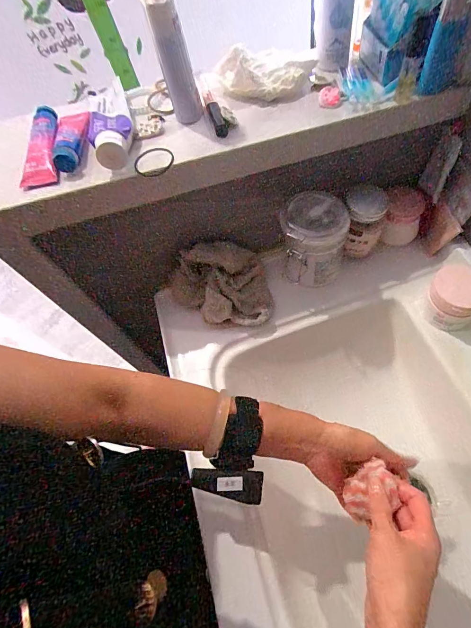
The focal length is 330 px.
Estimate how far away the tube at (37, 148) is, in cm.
36.9
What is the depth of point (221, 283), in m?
0.432
